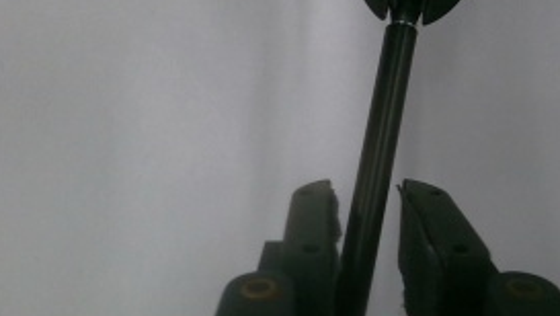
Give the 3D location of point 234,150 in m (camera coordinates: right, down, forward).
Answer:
(-0.015, -0.002, 0.157)

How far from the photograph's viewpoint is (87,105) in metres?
0.16

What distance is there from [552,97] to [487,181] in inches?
1.63

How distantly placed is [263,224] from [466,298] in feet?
0.29

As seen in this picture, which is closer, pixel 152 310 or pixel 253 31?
pixel 152 310

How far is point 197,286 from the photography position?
147 mm

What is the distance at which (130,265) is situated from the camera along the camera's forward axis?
0.490 feet

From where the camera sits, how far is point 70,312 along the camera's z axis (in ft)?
0.48

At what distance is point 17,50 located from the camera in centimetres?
16.9

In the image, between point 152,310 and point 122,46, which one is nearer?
point 152,310

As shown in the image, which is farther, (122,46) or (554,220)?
(122,46)

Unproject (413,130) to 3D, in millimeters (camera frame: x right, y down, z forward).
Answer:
(48, -10, 155)

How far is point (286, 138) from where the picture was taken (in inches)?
6.18

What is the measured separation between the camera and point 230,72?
16.4 centimetres

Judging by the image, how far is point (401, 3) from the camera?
91 mm

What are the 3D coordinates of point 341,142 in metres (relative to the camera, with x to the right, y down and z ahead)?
(0.022, -0.005, 0.156)

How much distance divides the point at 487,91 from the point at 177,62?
0.368 feet

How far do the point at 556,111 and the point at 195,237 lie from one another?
0.14m

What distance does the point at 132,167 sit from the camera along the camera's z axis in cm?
15.7

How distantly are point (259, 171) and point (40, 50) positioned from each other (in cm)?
8.9

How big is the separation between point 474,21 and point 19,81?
0.17 m
